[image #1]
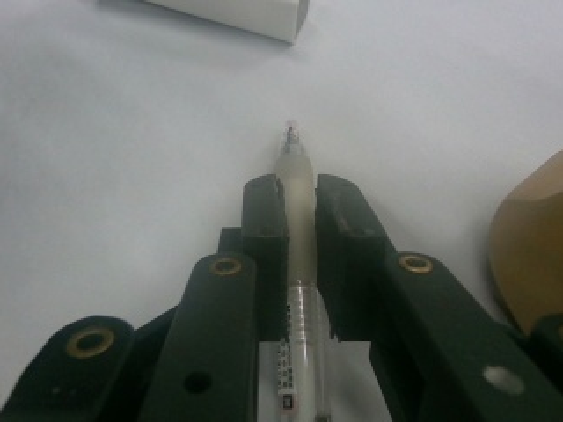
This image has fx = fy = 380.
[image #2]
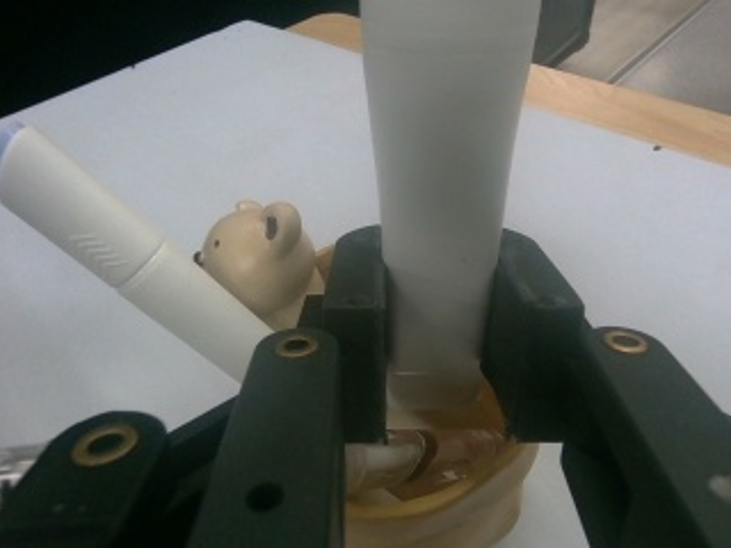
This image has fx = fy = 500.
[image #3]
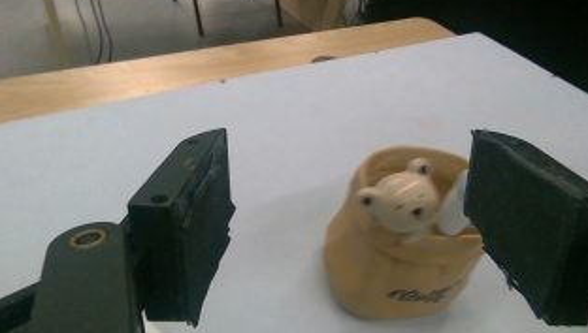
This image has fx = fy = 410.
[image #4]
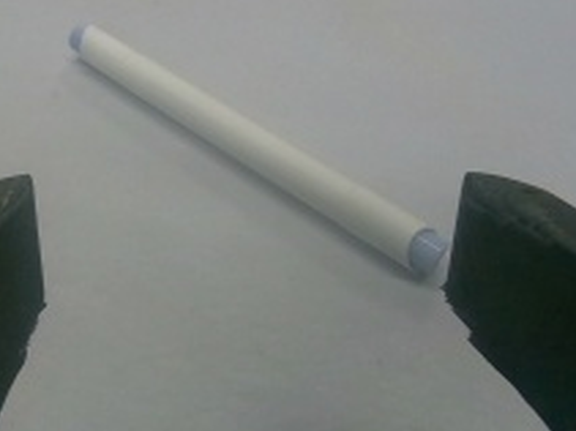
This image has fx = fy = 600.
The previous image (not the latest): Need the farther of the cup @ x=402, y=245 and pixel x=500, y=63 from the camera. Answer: pixel x=500, y=63
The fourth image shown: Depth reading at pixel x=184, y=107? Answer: about 0.188 meters
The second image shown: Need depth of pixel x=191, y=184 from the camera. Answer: about 0.305 meters
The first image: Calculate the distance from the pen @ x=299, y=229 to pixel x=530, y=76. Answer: about 0.116 meters
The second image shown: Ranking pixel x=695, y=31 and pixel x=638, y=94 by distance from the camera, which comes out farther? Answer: pixel x=695, y=31
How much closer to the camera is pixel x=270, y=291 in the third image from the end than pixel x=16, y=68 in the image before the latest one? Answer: 1.453 meters
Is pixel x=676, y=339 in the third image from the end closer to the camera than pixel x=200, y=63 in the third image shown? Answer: yep
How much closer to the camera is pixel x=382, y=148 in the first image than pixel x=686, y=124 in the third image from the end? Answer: 0.207 meters
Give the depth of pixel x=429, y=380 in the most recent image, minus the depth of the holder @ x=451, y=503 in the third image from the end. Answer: 0.071 meters
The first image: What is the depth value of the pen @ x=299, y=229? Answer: about 0.091 meters
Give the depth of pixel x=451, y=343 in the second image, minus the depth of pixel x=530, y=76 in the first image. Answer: -0.048 meters
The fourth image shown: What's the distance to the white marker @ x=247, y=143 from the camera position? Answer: about 0.180 meters
